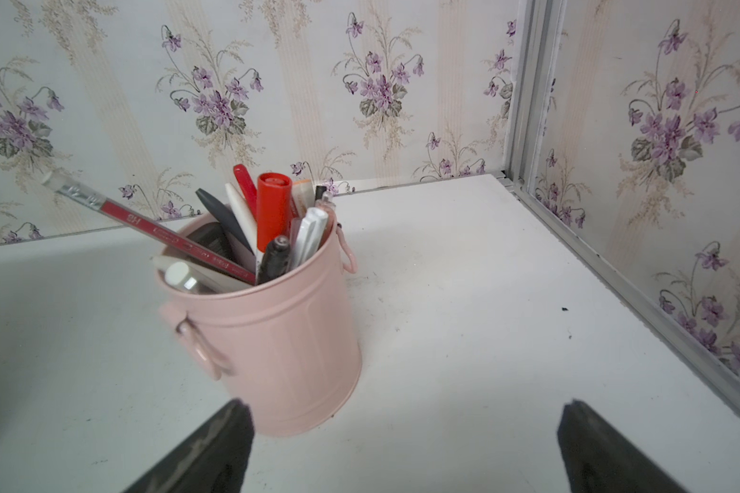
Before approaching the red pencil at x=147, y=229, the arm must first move five inches to the left and one inch up.
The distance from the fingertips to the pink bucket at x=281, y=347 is four inches.
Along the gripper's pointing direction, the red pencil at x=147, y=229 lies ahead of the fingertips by three inches.
